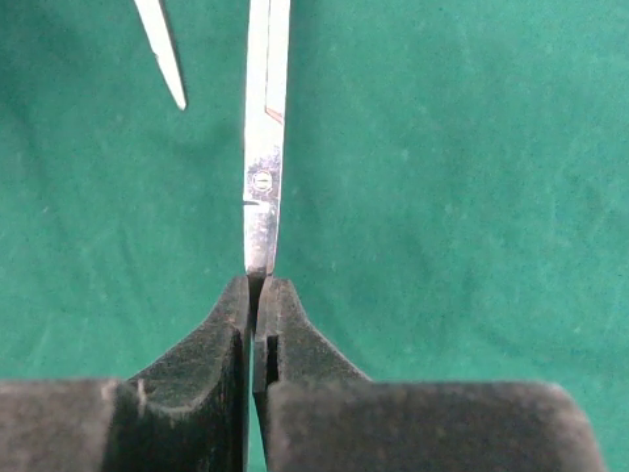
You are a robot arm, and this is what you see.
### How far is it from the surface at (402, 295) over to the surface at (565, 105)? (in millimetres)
79 millimetres

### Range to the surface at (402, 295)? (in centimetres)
18.2 centimetres

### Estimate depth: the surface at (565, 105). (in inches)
6.3 inches

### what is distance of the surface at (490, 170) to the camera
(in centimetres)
16.6 centimetres

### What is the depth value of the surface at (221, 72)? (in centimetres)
15.7 centimetres

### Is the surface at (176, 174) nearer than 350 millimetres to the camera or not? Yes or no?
Yes

